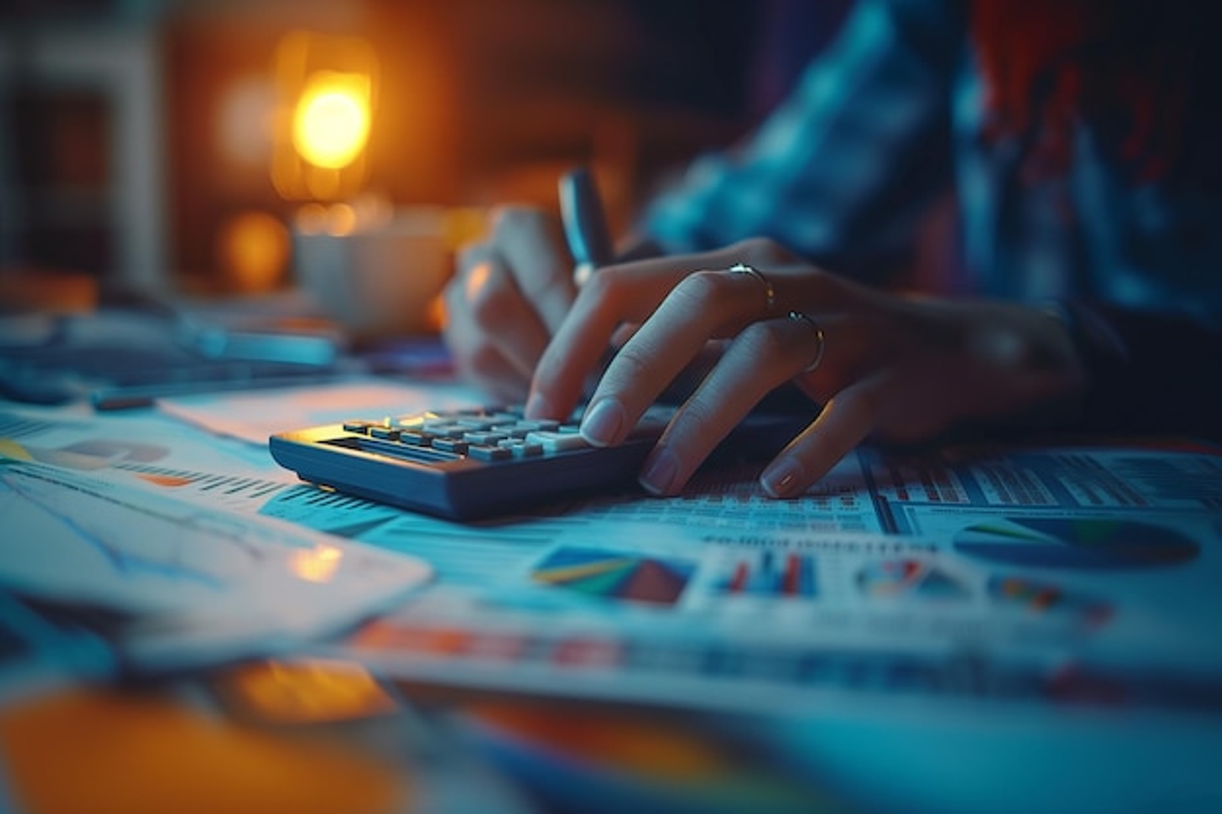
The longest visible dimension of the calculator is 140 mm.
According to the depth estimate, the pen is 544 mm from the camera.
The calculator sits 397 mm from the camera.
